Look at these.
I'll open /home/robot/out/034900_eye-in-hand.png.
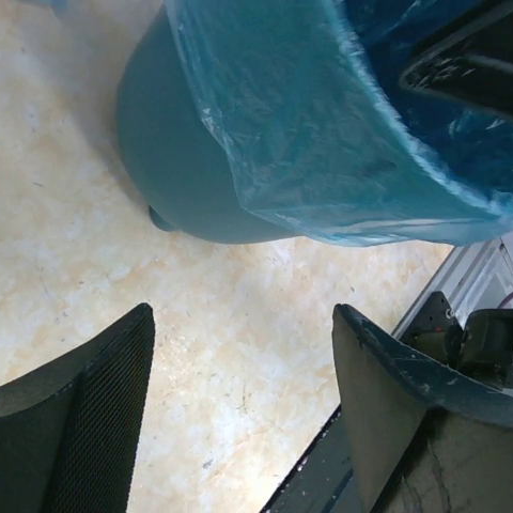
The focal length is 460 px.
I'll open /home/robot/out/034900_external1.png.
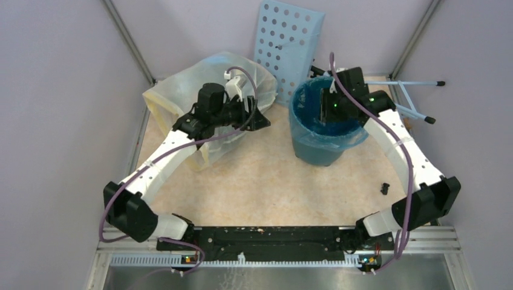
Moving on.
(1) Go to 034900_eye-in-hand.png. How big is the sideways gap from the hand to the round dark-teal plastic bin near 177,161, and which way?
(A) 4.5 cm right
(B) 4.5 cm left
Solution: (B)
